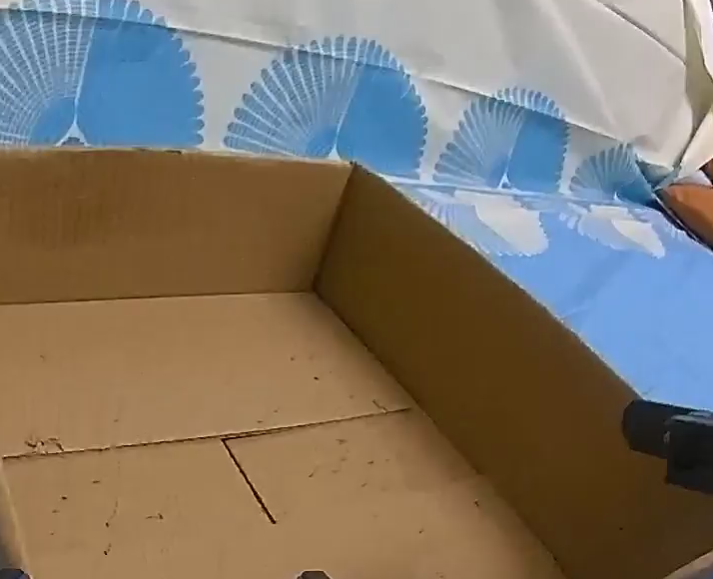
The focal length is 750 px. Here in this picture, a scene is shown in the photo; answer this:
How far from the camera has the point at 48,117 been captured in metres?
0.611

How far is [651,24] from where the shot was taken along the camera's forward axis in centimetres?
114.3

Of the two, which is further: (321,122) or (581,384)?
(321,122)

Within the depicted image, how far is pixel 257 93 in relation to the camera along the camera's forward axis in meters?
0.743

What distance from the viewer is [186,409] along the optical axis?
0.394 metres

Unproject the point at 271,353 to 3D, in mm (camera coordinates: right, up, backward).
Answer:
(-53, -40, -462)

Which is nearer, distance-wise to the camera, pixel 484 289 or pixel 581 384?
pixel 581 384

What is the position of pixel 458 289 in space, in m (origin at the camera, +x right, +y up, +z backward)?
(0.060, 0.001, -0.434)

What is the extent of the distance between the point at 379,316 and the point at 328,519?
163 millimetres

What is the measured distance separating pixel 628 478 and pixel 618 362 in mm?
358

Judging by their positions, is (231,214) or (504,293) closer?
(504,293)

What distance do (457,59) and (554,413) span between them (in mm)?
620

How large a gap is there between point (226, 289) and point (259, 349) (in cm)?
6.1

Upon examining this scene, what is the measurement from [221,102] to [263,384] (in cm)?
38.4

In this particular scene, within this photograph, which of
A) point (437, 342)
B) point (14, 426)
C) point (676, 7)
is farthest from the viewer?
point (676, 7)

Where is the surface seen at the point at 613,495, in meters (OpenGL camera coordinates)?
(0.131, -0.095, -0.344)

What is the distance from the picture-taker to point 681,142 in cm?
127.7

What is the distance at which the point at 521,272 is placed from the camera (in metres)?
0.783

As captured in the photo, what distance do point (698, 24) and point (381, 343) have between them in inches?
43.88

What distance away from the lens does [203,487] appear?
1.151 feet

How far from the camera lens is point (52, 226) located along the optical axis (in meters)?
0.405

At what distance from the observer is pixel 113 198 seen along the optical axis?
0.418m

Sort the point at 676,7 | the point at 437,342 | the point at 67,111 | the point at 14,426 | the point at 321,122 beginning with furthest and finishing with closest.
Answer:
the point at 676,7 → the point at 321,122 → the point at 67,111 → the point at 437,342 → the point at 14,426
